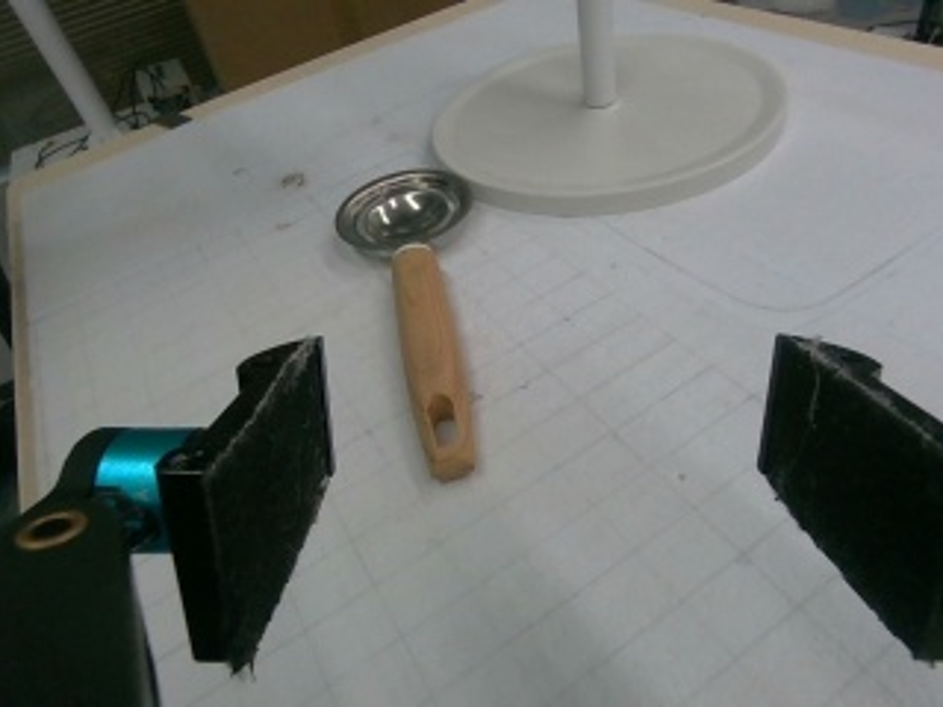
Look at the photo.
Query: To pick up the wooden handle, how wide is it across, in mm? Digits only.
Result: 23
